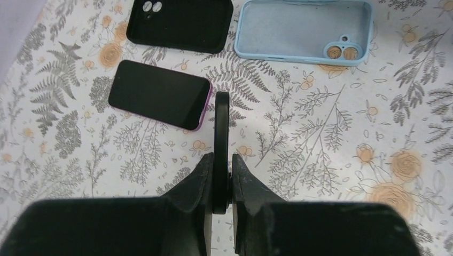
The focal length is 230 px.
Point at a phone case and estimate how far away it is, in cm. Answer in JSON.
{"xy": [305, 31], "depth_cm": 27.4}
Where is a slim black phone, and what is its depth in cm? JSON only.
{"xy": [164, 94], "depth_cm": 30.6}
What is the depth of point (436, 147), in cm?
22.9
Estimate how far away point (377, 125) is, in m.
0.245
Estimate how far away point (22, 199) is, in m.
0.361
